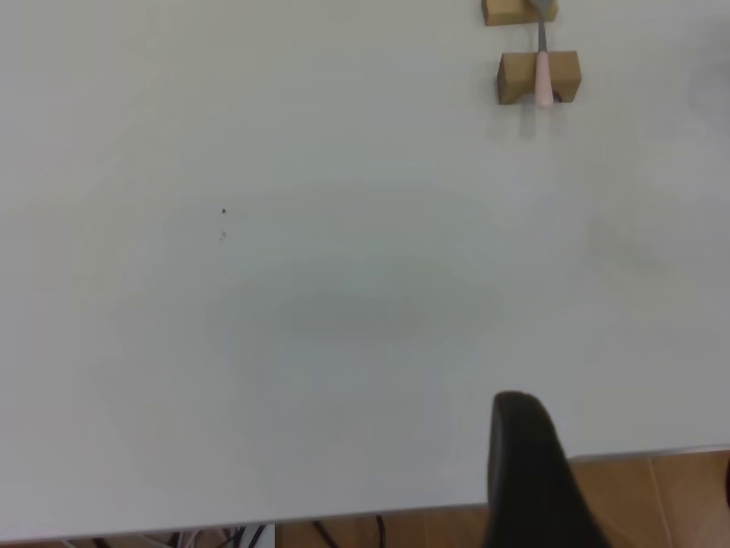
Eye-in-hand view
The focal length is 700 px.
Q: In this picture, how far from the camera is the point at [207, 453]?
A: 465 millimeters
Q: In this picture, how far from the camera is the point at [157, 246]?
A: 530 millimeters
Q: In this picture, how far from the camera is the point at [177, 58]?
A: 606 millimeters
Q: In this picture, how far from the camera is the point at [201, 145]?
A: 568 millimeters
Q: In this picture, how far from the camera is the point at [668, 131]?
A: 566 millimeters
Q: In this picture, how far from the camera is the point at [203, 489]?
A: 455 millimeters
